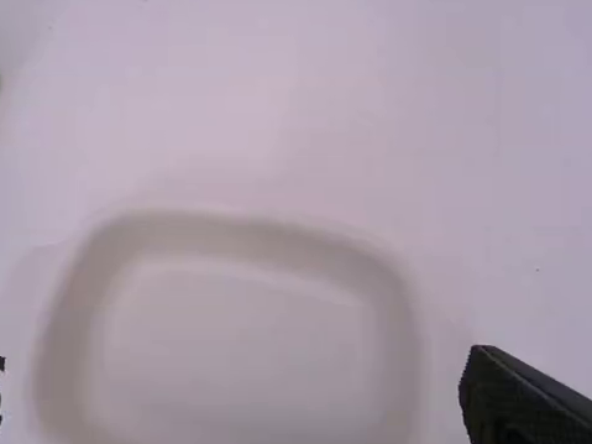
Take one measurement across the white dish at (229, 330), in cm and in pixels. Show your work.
Real size ≈ 18.5 cm
Edges: (38, 342), (420, 366)
Size in the image = √((420 − 38)² + (366 − 342)²) = 383 px
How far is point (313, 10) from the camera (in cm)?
40.6
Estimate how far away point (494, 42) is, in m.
0.376
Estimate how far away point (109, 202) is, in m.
0.321
